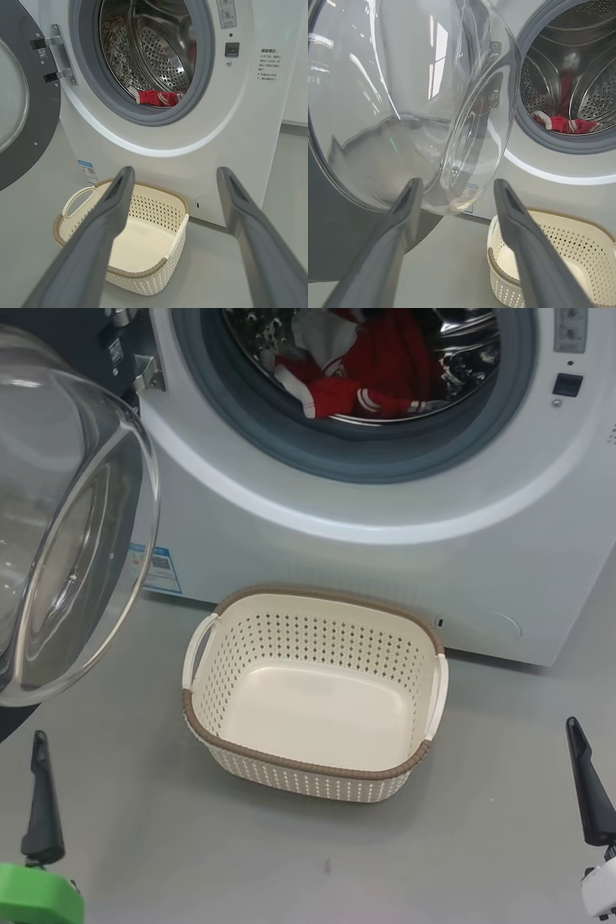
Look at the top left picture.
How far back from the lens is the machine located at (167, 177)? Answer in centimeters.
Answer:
53.3 centimeters
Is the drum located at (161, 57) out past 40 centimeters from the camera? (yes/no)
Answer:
yes
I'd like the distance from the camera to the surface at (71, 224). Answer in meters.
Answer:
0.493 meters
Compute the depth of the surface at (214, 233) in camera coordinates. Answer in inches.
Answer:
22.1 inches
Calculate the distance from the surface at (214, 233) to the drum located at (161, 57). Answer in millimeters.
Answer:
606 millimeters
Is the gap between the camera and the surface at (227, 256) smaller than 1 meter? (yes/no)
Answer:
yes
